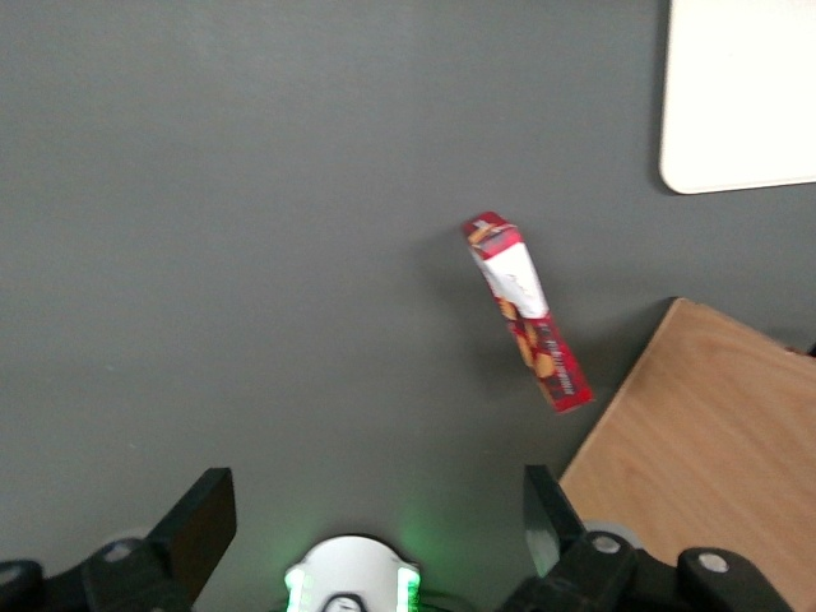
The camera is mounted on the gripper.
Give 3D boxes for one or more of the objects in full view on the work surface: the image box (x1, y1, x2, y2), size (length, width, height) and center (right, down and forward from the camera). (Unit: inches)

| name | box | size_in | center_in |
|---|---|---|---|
| red snack box | [463, 212, 593, 413] | [8.4, 1.9, 4.3] | [4.8, 0.0, 20.8] |

